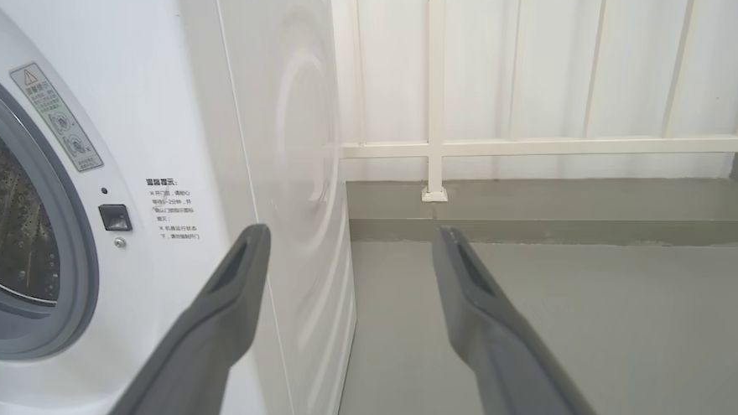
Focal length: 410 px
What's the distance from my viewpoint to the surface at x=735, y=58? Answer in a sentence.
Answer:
The depth is 110.4cm.
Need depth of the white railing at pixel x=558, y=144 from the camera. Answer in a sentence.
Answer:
The white railing at pixel x=558, y=144 sits about 117.5cm away.
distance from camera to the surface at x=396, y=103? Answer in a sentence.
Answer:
The depth is 122.8cm.
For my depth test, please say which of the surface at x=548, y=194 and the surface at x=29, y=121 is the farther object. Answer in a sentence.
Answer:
It would be the surface at x=548, y=194.
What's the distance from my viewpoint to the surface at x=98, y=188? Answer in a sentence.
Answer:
The surface at x=98, y=188 sits about 29.1cm away.
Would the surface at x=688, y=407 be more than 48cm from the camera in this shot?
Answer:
Yes
